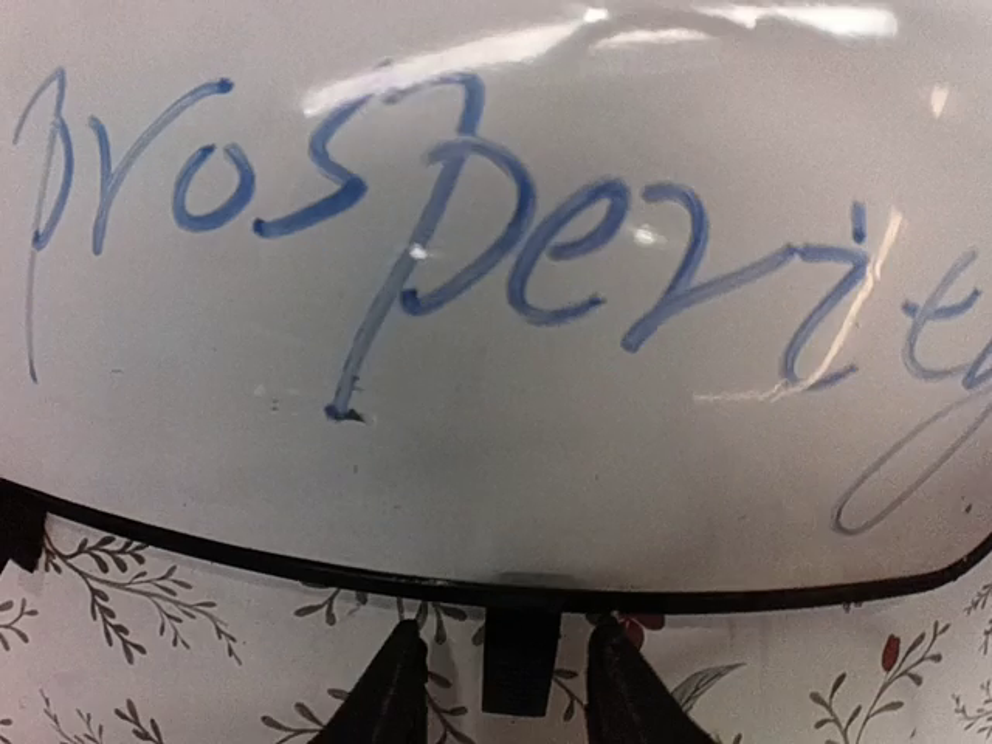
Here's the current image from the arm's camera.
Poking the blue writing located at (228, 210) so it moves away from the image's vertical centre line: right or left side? Right.
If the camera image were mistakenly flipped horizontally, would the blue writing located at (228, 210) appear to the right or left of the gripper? Right.
